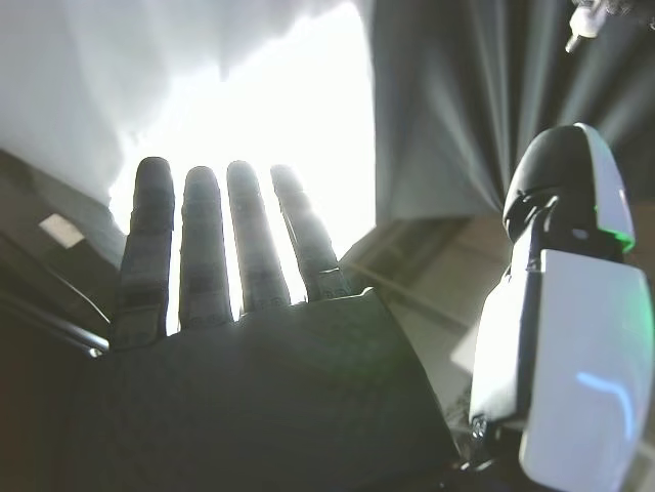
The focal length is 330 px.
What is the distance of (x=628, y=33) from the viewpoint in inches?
21.96

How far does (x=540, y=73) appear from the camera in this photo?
26.71 inches

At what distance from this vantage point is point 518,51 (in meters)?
0.678

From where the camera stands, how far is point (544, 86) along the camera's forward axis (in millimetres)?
689

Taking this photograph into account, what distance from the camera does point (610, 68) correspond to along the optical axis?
23.70 inches

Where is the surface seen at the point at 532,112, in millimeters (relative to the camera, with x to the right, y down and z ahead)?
(469, -334, 736)

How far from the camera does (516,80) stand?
0.715 metres

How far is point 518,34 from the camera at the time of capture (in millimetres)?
658

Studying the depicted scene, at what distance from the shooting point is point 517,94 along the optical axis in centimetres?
73.3

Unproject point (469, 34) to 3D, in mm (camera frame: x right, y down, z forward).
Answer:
(303, -486, 692)

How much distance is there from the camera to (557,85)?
0.675 m
